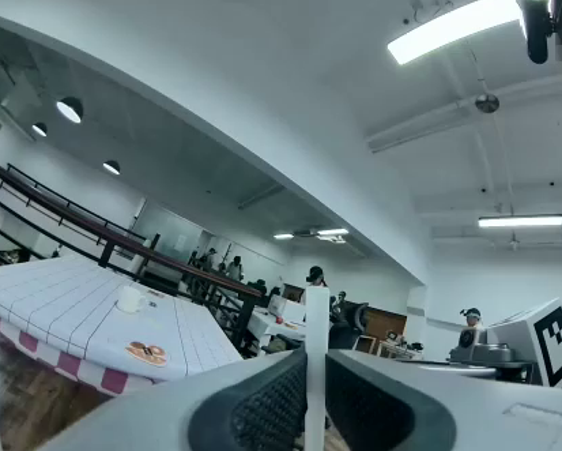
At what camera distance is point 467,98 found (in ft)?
4.724

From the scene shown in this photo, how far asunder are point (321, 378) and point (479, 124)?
280.9cm

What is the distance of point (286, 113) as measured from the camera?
2074 millimetres

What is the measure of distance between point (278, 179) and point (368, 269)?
12.525 feet

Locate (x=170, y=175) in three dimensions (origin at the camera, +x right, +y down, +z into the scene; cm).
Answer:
(-324.8, -151.6, 584.0)

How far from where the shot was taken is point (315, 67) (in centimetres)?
213.8

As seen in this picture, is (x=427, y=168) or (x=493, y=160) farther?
(x=427, y=168)

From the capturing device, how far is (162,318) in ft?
2.786

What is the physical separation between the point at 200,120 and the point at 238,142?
370mm

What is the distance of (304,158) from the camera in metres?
2.112

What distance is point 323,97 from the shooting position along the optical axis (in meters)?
2.333

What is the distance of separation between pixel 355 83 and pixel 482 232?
11.132ft

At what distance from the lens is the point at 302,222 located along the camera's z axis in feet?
19.558

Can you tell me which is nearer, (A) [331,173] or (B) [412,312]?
(A) [331,173]

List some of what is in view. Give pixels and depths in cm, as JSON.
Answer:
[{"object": "straw", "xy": [315, 376], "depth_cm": 9.0}]

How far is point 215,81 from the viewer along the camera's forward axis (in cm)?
171.6

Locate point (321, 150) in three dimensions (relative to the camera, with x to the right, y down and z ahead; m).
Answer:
(0.444, -0.859, 2.263)

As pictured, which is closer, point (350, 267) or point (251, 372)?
point (251, 372)
